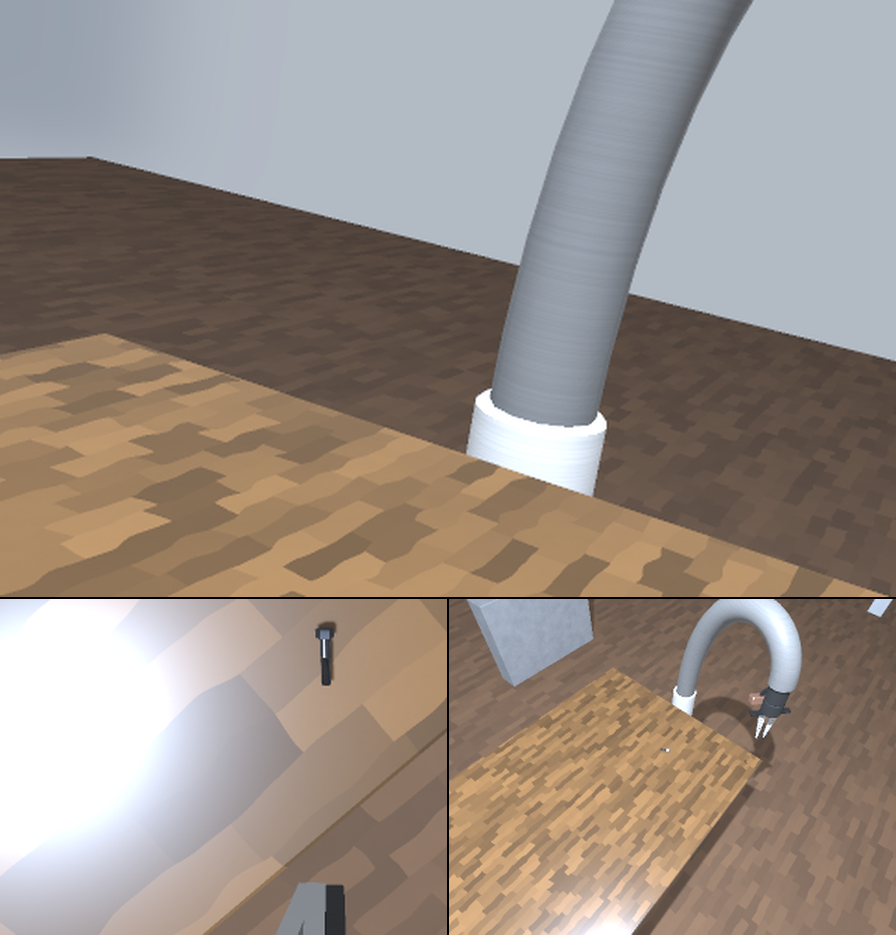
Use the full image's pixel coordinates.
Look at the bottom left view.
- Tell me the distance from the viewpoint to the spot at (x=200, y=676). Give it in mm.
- Approximately 245 millimetres.
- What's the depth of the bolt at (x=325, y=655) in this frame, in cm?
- Approximately 23.5 centimetres.
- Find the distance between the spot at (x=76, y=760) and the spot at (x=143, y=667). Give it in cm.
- Approximately 3.6 centimetres.
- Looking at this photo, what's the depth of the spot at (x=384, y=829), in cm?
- Approximately 102.3 centimetres.
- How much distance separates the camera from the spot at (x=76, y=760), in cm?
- Approximately 25.8 centimetres.
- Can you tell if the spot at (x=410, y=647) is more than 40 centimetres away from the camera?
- No.
